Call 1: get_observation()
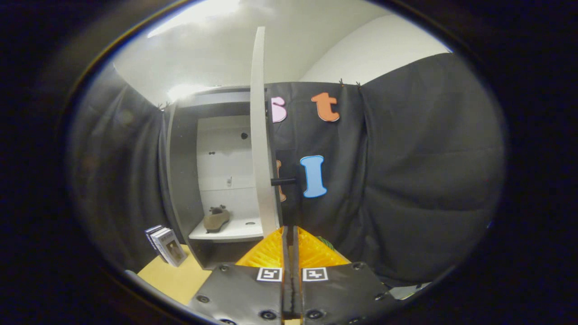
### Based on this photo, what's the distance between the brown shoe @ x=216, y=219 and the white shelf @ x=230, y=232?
7.5 cm

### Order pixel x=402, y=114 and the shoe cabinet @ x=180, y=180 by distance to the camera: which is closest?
the shoe cabinet @ x=180, y=180

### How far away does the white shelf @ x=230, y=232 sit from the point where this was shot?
45.6 cm

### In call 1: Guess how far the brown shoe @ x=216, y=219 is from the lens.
46.8 cm

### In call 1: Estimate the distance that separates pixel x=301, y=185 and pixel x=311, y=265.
86.6 cm

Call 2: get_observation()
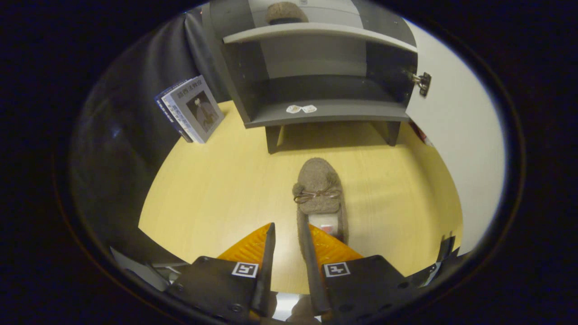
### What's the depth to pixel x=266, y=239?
11.0 cm

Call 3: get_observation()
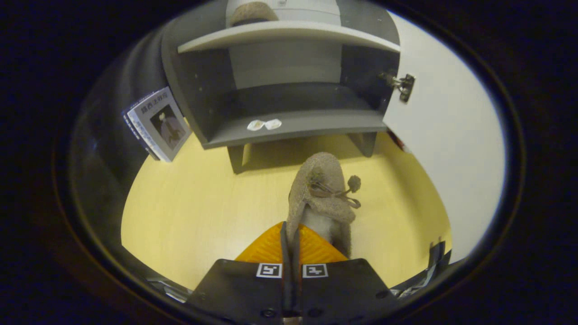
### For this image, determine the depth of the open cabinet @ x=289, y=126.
22.8 cm

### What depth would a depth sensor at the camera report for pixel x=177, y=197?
26.9 cm

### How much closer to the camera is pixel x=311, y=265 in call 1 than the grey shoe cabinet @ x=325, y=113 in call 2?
16.8 cm

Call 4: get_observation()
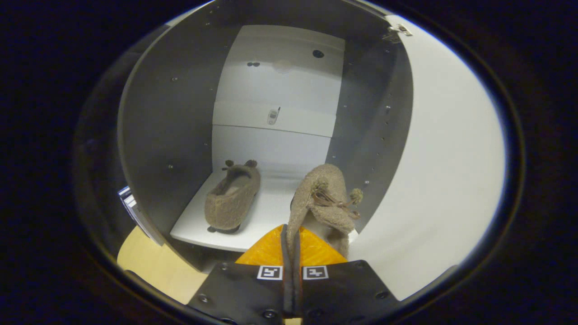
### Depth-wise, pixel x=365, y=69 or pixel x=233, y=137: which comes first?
pixel x=365, y=69

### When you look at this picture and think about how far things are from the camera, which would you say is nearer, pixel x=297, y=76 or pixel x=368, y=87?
pixel x=368, y=87

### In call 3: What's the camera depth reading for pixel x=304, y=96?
31.8 cm

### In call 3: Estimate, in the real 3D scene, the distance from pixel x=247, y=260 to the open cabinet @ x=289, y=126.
21.2 cm

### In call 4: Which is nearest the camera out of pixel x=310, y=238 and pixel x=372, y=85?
pixel x=310, y=238

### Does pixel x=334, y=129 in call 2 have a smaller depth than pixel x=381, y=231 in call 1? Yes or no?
yes

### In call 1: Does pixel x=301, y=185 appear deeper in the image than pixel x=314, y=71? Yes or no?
no

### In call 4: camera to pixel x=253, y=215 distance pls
25.2 cm

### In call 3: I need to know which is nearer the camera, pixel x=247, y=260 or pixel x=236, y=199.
pixel x=247, y=260

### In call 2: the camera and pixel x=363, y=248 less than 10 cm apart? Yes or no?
no

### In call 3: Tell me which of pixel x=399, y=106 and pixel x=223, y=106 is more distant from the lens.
pixel x=223, y=106

